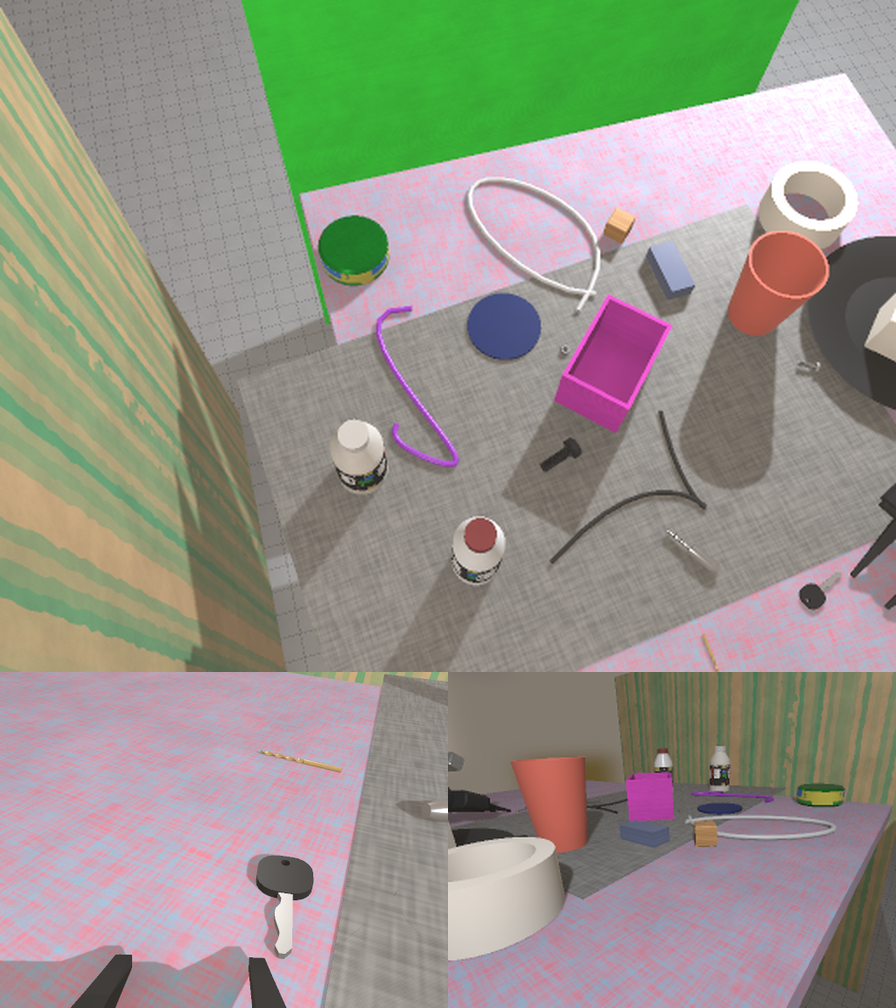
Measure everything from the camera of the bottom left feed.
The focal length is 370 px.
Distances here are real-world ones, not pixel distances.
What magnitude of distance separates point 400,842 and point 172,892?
0.117 m

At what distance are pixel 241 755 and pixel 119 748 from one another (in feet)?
0.287

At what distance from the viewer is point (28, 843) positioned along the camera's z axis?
173mm

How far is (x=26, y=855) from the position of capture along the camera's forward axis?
0.166 meters

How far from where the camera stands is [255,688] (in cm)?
43.0

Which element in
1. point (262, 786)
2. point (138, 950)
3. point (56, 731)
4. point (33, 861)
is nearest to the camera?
point (138, 950)

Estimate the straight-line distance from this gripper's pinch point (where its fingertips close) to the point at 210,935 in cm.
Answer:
1.6

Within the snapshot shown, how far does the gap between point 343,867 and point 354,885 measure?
0.013 metres

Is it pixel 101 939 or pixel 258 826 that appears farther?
pixel 258 826

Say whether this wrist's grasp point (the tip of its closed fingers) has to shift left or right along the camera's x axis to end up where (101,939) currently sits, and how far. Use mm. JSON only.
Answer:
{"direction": "left", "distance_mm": 32}

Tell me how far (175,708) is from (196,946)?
0.277 m

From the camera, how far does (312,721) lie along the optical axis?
340 mm

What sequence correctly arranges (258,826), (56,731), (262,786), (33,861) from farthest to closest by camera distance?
(56,731) > (262,786) > (258,826) > (33,861)

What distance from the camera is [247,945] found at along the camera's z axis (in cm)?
13.2

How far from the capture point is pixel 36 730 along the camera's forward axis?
290mm

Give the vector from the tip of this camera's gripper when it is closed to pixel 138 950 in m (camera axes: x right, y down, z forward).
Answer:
(-0.019, -0.001, 0.007)

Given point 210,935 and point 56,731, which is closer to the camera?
point 210,935

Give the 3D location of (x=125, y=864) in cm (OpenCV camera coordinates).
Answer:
(-4.3, 1.1, 16.4)

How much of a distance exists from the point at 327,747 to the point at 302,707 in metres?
0.106

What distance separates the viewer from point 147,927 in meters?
0.136

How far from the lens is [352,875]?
0.164 m

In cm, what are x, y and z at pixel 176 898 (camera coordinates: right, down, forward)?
(-1.9, 2.3, 14.8)

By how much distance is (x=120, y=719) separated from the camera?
1.053 ft

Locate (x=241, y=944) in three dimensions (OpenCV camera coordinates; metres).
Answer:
(0.006, 0.037, 0.132)
